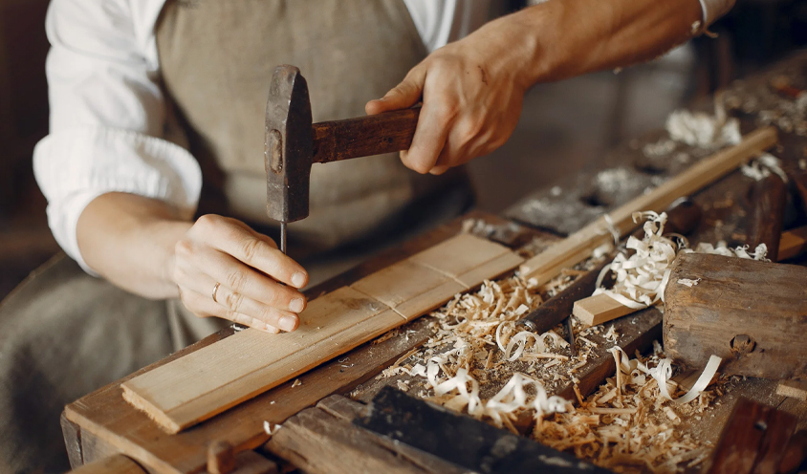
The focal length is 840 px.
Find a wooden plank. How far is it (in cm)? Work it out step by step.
Location: (315, 333)
Edges: (137, 407), (504, 247)
Apparent size = √((504 - 137)² + (407 - 247)²) = 400 px
True size ≈ 34.4 cm
Distance = focal length × true size / apparent size = 840 × 34.4 / 400 = 72.2 cm
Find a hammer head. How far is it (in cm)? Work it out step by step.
Location: (287, 145)
Edges: (287, 222), (289, 67)
Apparent size = √((289 - 287)² + (222 - 67)²) = 155 px
True size ≈ 12.4 cm
Distance = focal length × true size / apparent size = 840 × 12.4 / 155 = 67.2 cm
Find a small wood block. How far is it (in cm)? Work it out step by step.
Location: (599, 310)
Edges: (572, 311), (638, 310)
Apparent size = √((638 - 572)² + (311 - 310)²) = 66 px
True size ≈ 5.9 cm
Distance = focal length × true size / apparent size = 840 × 5.9 / 66 = 75.1 cm
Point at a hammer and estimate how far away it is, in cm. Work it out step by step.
Location: (316, 143)
Edges: (266, 168), (419, 107)
Apparent size = √((419 - 266)² + (168 - 107)²) = 165 px
True size ≈ 13.5 cm
Distance = focal length × true size / apparent size = 840 × 13.5 / 165 = 68.7 cm
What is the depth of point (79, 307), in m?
0.959
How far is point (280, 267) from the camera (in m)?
0.717
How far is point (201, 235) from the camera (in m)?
0.742
